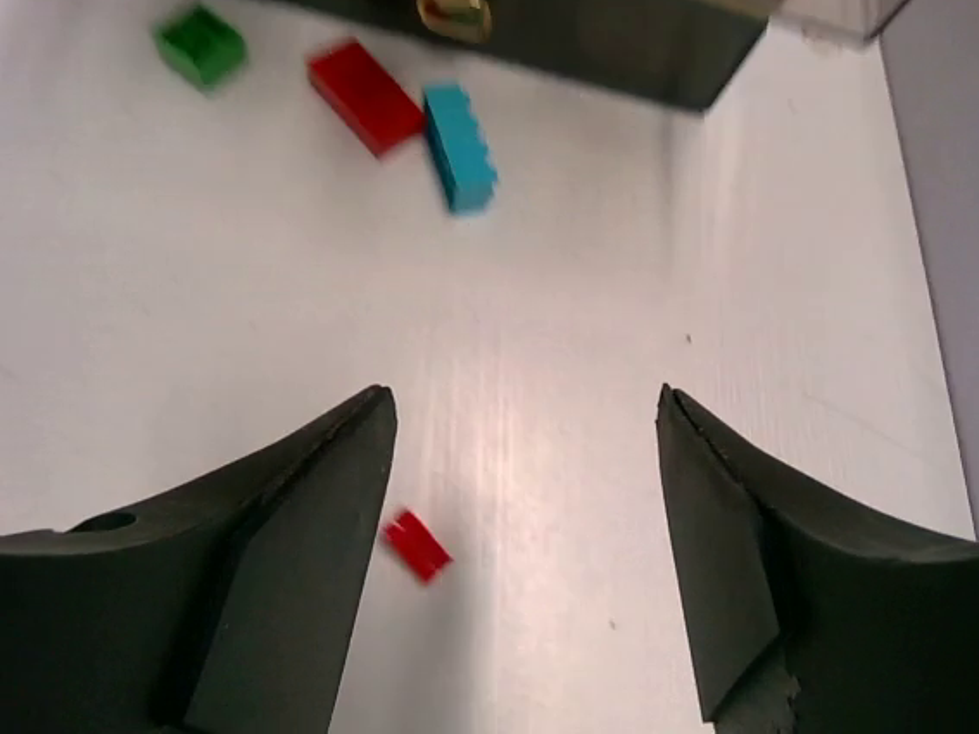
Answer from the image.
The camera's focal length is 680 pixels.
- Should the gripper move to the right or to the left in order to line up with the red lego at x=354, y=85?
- left
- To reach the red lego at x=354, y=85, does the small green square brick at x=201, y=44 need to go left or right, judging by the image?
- right
